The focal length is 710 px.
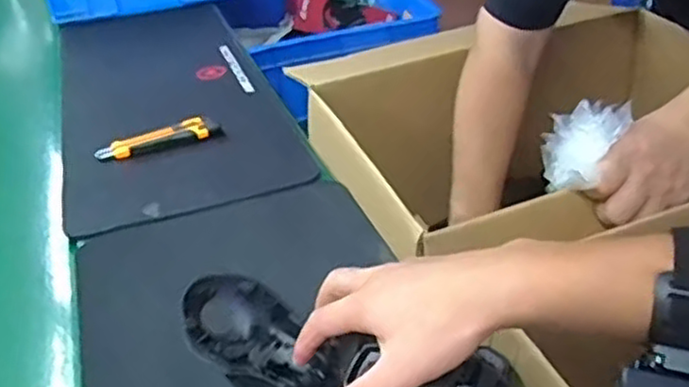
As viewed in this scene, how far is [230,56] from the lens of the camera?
1.21 metres

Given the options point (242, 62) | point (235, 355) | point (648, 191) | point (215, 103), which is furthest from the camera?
point (242, 62)

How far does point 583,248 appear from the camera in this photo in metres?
0.38

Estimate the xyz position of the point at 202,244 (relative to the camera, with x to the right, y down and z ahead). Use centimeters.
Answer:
(-14.1, 5.1, 70.8)

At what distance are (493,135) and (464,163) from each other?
0.159ft

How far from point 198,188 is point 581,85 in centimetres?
57.6

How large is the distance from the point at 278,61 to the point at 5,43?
3.208 feet

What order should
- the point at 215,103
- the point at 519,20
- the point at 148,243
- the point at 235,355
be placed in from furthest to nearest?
the point at 215,103 → the point at 519,20 → the point at 148,243 → the point at 235,355

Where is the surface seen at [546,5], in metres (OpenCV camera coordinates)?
(0.247, -0.230, 0.871)

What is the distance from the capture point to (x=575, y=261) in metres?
0.37

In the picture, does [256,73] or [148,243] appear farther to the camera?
[256,73]

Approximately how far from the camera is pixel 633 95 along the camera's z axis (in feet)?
3.40

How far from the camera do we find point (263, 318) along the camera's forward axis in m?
0.53

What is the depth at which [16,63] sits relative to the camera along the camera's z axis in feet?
6.46

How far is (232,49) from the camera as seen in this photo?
1228 mm

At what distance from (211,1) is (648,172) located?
1091 mm

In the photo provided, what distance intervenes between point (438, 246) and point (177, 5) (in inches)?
41.05

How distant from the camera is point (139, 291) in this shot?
0.67 metres

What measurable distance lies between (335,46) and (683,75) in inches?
26.85

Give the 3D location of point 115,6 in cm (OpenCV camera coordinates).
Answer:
(-45.7, -37.4, 142.2)

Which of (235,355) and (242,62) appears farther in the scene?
(242,62)

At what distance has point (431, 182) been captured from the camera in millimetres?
1000

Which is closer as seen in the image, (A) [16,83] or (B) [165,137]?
(B) [165,137]
